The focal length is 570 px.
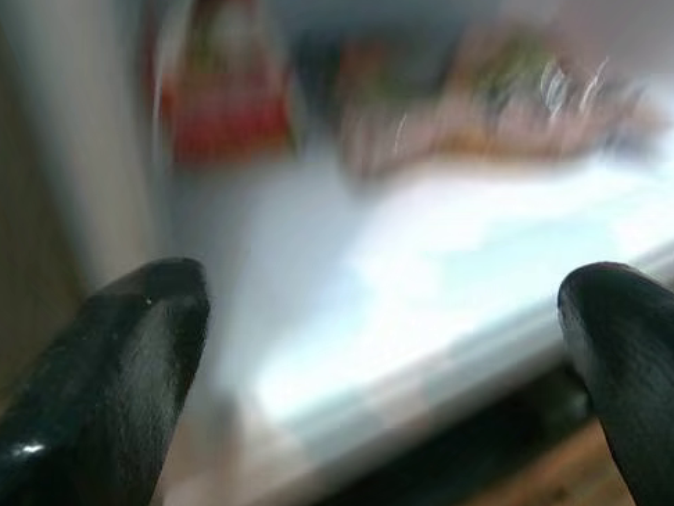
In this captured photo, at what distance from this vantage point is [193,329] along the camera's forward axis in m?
0.090

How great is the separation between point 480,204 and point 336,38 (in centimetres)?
13.3

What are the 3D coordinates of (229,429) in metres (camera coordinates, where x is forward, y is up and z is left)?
(0.165, -0.051, 0.031)

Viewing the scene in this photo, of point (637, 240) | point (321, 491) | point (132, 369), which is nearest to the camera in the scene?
point (132, 369)

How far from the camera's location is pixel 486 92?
0.262 m

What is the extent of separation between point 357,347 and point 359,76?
0.147 meters

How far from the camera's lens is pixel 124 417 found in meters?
0.068

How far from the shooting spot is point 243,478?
16.3 centimetres

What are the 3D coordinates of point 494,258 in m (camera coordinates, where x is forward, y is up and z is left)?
(0.222, -0.003, -0.062)

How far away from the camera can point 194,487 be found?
0.520 ft

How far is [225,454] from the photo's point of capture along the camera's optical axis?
0.161 m

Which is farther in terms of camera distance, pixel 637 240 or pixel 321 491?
pixel 637 240

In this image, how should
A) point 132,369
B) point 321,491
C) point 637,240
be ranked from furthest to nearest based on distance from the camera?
point 637,240 → point 321,491 → point 132,369

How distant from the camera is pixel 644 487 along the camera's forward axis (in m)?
0.077

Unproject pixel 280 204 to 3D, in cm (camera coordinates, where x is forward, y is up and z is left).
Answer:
(23.9, 2.0, 2.4)

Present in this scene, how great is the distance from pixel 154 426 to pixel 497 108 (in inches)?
8.69

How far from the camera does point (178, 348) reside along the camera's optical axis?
0.085 m

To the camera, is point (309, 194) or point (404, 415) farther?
point (309, 194)

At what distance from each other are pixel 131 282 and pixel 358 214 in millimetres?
162

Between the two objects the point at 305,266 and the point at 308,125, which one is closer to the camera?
the point at 305,266

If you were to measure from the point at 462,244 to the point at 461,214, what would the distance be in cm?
1.9

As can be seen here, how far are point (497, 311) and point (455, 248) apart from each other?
3.3 centimetres

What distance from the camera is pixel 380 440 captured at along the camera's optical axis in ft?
0.611
